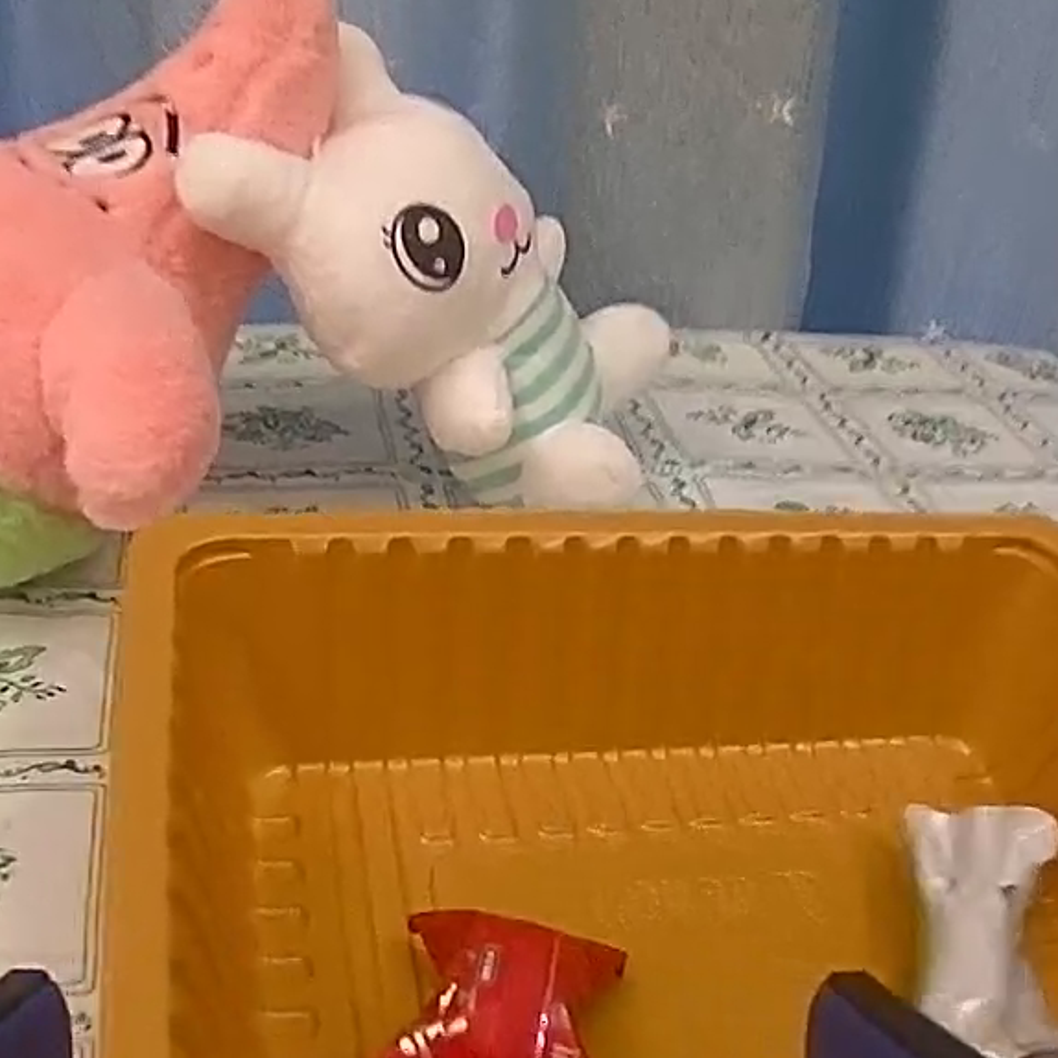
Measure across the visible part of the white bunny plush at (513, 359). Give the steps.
Real span ≈ 15.8 cm
Edge pixels: (313, 155), (640, 488)
Span in pixels = √((640 - 313)² + (488 - 155)²) = 467 px
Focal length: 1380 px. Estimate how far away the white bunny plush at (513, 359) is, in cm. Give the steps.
Distance from the camera = focal length × real span / span in pixels = 1380 × 15.8 / 467 = 46.7 cm
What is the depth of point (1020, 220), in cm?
71.4
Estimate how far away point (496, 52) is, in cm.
70.9
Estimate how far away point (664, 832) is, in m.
0.367
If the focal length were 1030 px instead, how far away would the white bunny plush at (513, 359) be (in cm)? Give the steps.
Distance from the camera = focal length × real span / span in pixels = 1030 × 15.8 / 467 = 34.8 cm
